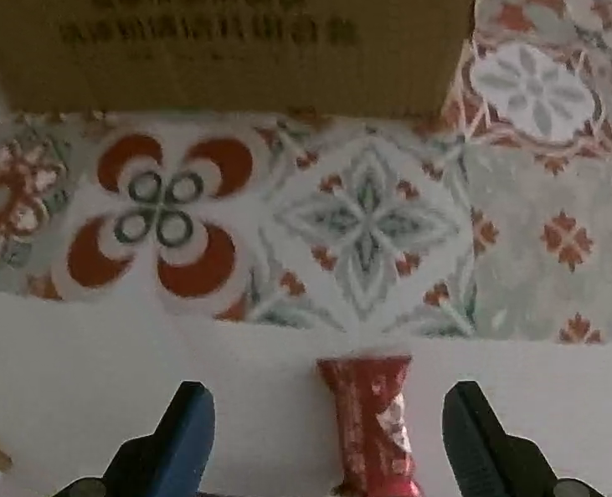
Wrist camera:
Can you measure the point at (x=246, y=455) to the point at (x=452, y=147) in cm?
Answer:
17 centimetres.
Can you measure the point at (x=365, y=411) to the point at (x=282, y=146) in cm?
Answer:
13 centimetres.
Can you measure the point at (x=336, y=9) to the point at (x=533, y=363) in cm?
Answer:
16 centimetres.
